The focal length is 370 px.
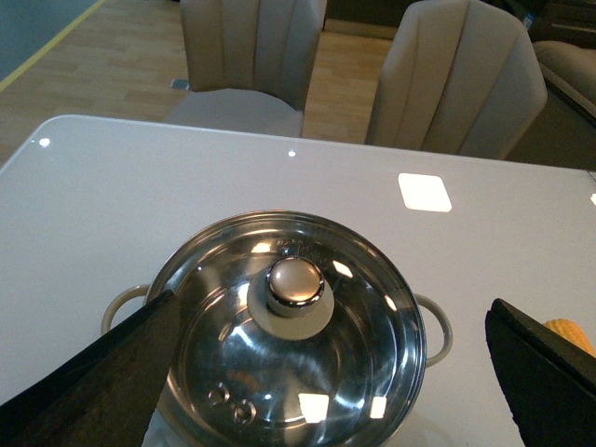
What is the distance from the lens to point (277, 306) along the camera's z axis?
0.274 metres

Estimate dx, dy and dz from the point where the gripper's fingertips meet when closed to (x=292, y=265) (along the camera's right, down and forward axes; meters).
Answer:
(-0.012, 0.008, 0.188)

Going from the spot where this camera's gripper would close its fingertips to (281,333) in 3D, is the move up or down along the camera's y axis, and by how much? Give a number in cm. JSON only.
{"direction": "down", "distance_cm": 5.8}

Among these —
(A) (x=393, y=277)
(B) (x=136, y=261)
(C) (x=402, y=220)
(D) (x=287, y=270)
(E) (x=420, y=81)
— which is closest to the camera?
(D) (x=287, y=270)

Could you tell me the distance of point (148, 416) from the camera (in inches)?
3.39

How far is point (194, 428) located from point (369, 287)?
193 mm

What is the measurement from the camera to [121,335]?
0.260ft

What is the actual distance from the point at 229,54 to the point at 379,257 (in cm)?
127.7

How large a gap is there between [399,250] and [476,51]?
755 mm

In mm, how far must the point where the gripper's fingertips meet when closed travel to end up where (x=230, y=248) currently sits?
268

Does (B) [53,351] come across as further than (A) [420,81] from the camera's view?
No

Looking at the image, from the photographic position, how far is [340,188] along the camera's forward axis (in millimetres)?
666

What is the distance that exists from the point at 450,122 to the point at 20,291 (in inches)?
45.11

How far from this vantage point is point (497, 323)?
0.095 meters

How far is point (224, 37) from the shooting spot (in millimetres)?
1358

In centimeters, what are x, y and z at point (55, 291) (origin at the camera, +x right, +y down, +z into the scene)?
(-30.1, 7.9, 46.0)

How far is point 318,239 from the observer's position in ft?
1.267

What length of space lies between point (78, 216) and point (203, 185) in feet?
0.631

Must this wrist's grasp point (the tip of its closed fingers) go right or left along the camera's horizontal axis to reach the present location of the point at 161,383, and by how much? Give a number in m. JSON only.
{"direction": "left", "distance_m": 0.043}

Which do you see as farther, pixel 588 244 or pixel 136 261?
pixel 588 244

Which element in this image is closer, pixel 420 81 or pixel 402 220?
pixel 402 220

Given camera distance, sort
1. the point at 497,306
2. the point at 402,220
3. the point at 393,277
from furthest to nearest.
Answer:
the point at 402,220 > the point at 393,277 > the point at 497,306

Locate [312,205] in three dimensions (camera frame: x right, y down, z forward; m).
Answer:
(0.026, -0.039, 0.626)

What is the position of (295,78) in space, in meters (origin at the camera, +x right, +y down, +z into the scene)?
(-0.005, -0.546, 1.350)

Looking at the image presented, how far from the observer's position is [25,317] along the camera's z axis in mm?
432

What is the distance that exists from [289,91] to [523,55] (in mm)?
765

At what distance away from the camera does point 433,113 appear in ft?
3.733
